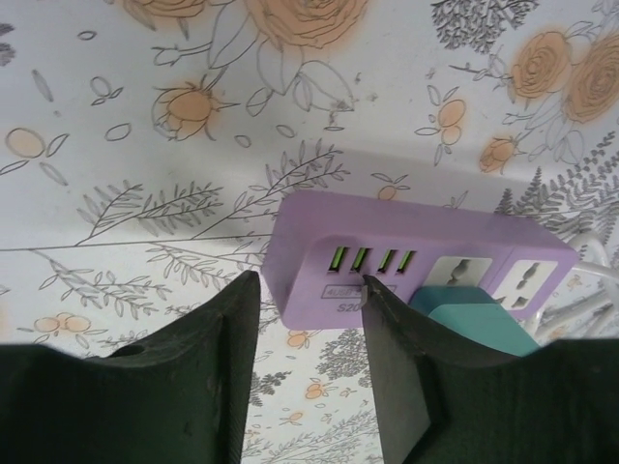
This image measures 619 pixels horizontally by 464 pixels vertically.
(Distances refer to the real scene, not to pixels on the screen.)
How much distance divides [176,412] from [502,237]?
16.2 cm

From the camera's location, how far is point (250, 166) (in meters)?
0.14

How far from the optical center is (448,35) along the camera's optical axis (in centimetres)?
13.6

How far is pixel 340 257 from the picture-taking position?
0.14m

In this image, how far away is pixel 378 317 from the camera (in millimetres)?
107

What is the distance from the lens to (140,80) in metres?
0.11

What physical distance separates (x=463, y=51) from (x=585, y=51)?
0.209ft

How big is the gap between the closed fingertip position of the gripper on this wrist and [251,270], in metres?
0.02

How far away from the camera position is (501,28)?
0.14 meters

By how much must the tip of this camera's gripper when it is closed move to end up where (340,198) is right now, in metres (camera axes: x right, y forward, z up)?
(0.013, 0.008, 0.033)

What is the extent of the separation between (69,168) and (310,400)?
0.20 m

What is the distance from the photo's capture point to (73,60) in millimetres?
104

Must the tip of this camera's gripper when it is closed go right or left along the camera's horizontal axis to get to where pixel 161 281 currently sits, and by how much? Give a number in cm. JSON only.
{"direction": "left", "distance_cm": 6.1}

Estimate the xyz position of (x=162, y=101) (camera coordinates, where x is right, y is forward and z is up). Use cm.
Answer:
(-4.5, 11.8, 4.1)

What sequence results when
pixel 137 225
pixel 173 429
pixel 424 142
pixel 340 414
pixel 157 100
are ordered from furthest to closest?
pixel 340 414
pixel 424 142
pixel 137 225
pixel 157 100
pixel 173 429

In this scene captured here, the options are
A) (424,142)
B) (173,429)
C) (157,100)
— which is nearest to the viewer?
(173,429)

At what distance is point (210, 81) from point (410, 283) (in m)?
0.11

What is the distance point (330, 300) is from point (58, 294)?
10.5cm

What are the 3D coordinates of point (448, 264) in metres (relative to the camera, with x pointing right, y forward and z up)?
(0.061, 0.163, -0.014)

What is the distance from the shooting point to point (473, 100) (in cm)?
15.6

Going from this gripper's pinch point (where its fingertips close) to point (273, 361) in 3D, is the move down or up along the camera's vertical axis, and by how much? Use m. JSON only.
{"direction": "down", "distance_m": 0.053}

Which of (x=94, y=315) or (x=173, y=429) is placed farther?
(x=94, y=315)

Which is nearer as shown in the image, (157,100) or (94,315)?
(157,100)

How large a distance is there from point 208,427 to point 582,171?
228 millimetres

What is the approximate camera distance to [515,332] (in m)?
0.15

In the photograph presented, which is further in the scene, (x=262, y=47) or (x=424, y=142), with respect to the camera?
(x=424, y=142)

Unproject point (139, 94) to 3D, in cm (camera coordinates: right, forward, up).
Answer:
(-5.1, 11.5, 4.2)
